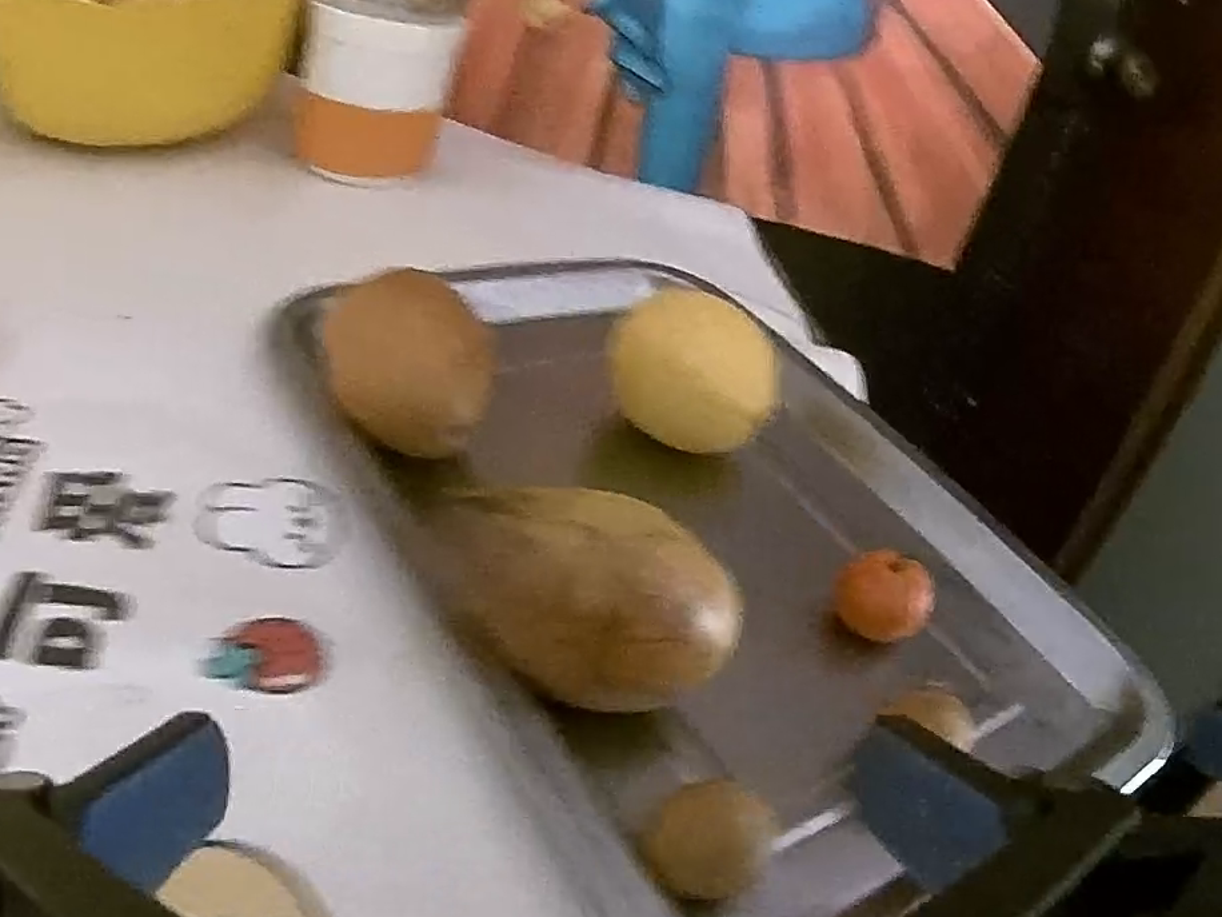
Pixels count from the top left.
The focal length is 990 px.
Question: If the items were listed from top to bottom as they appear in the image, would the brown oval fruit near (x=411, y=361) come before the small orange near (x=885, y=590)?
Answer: yes

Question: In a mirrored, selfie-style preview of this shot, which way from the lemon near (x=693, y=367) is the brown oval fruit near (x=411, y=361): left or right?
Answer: right

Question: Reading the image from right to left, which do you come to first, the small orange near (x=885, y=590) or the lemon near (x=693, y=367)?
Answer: the small orange

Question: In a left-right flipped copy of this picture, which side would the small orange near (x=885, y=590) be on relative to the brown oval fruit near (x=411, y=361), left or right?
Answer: left

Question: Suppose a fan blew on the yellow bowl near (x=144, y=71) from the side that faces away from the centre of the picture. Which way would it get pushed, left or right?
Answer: right

